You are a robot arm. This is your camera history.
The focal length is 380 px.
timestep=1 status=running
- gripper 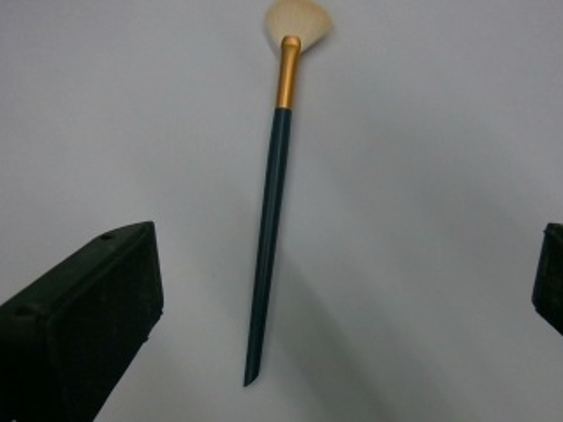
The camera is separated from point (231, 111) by 167 mm.
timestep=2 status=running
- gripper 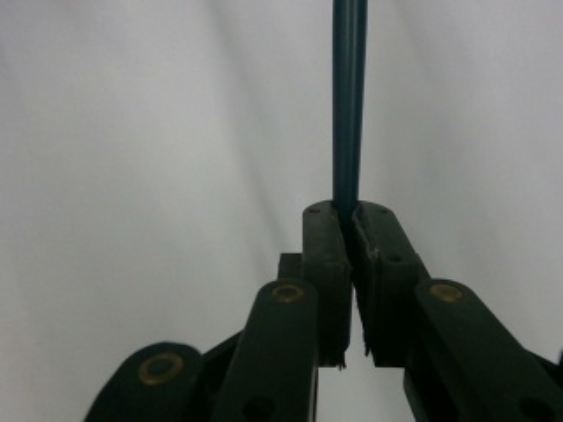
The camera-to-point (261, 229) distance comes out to 155 mm.
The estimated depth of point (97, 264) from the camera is 158 mm.
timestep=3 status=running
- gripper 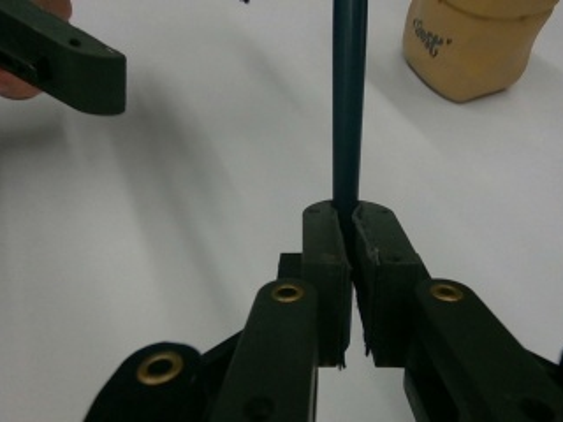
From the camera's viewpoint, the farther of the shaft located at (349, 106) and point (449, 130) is point (449, 130).
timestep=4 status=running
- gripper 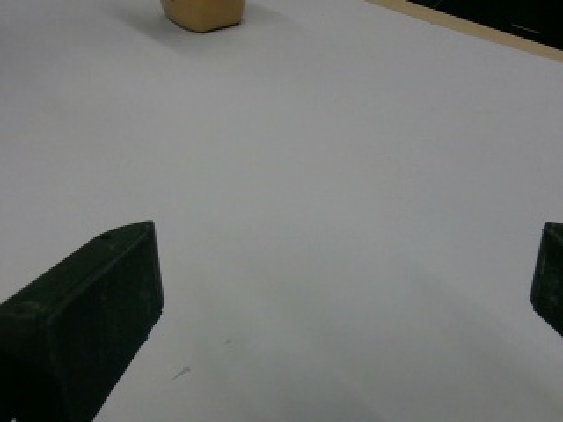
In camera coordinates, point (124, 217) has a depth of 193 mm.
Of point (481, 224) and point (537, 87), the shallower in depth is point (481, 224).
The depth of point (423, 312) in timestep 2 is 64 mm.
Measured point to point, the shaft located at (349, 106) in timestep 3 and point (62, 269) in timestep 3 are 171 mm apart.
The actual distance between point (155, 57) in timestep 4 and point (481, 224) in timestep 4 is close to 277 mm.
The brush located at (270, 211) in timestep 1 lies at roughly 153 mm from the camera.
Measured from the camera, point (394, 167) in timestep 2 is 152 mm away.
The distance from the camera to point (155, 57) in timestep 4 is 320 mm.
